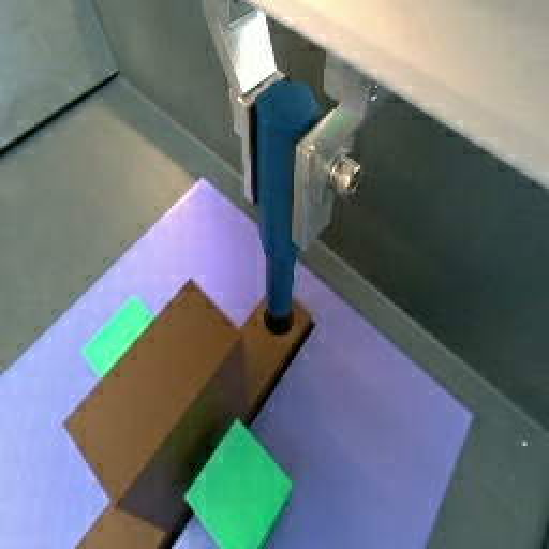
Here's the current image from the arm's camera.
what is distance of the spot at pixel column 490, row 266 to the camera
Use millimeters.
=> 232
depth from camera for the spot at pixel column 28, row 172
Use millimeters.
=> 352
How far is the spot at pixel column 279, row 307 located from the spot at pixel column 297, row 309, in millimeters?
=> 28
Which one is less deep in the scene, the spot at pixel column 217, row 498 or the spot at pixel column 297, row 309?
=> spot at pixel column 217, row 498
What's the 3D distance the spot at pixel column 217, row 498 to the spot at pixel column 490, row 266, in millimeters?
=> 215
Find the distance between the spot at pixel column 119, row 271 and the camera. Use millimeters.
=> 236
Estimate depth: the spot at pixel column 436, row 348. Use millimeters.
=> 273
